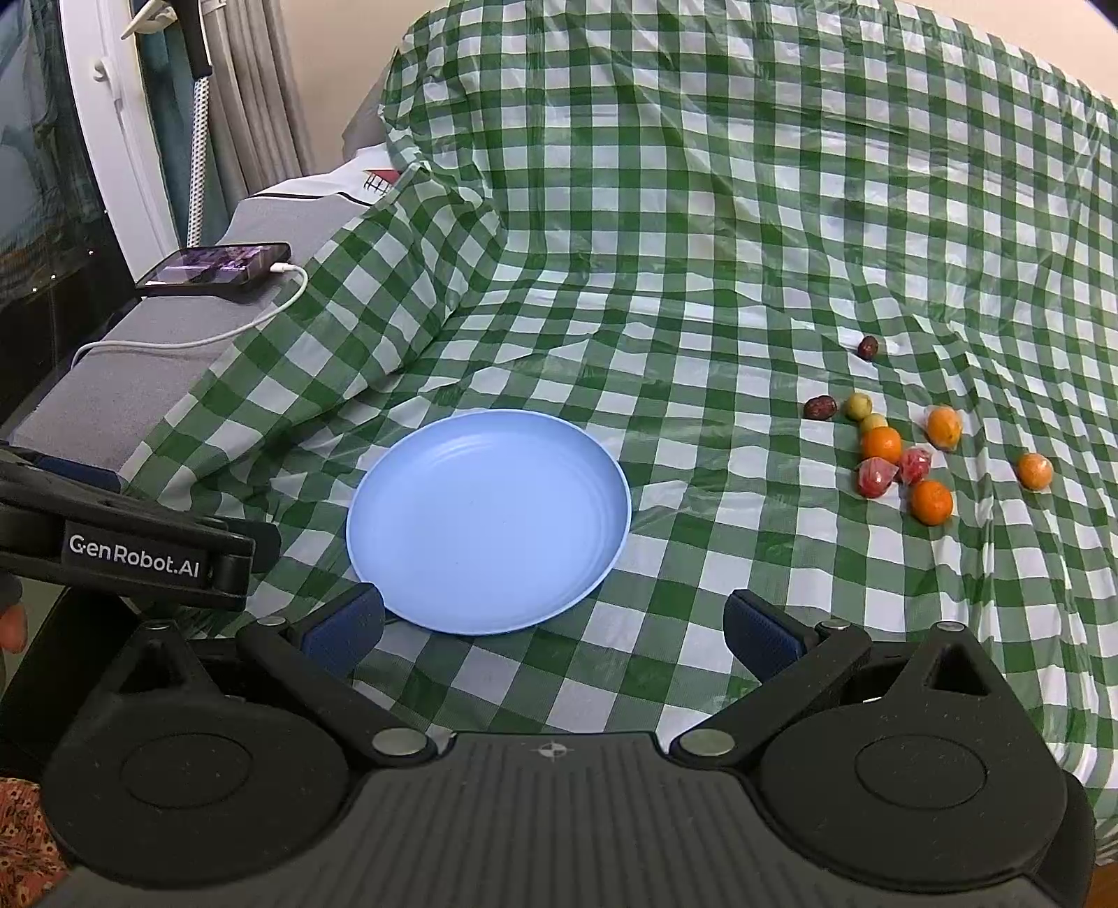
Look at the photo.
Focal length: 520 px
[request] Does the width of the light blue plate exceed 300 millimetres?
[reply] No
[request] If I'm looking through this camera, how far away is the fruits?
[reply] Approximately 370 millimetres
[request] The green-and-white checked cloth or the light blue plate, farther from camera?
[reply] The green-and-white checked cloth
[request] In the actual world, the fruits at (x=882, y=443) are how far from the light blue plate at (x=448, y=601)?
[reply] Approximately 358 millimetres
